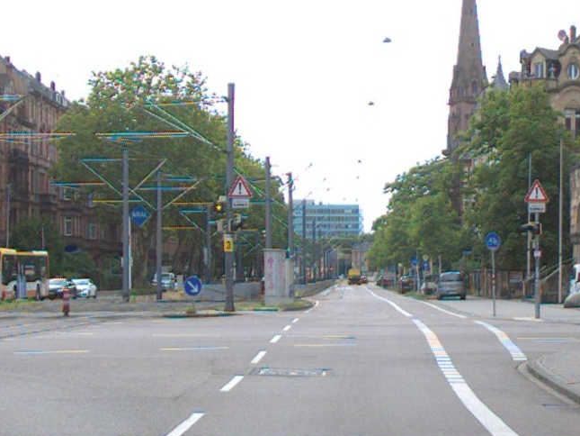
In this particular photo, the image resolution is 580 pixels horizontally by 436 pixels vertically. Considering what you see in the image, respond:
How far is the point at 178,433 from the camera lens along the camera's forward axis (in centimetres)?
1360

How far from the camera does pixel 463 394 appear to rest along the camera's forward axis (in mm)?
19277

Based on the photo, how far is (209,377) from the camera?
69.5 feet

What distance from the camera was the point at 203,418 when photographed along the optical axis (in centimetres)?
1508

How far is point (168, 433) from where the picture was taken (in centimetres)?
1359
